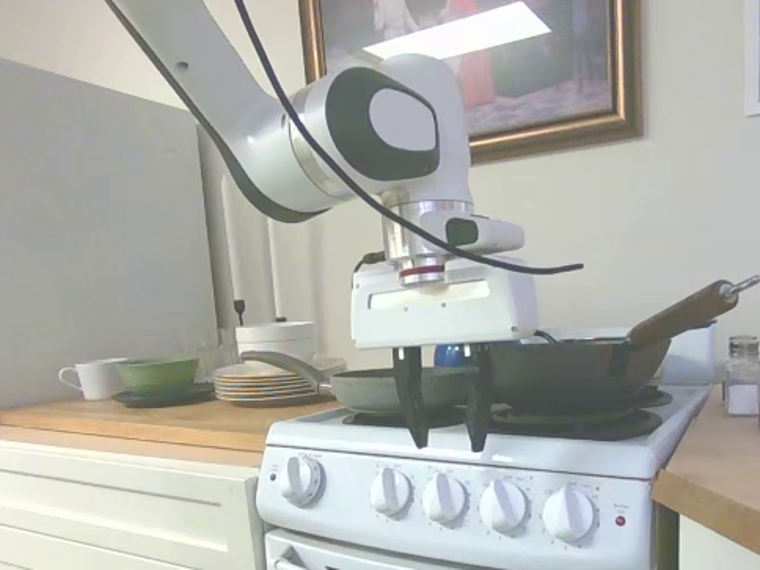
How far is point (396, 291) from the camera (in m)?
0.595
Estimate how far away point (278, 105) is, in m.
0.509
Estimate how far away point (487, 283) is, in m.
0.534
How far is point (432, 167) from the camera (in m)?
0.520
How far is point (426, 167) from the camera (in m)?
0.513
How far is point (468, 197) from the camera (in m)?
0.563
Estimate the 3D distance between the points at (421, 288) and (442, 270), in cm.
3.1
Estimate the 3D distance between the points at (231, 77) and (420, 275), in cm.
22.1
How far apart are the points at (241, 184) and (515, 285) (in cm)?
25.5
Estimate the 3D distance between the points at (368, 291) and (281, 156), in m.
0.155
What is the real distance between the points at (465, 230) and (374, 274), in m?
0.125
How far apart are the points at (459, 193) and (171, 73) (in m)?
0.244
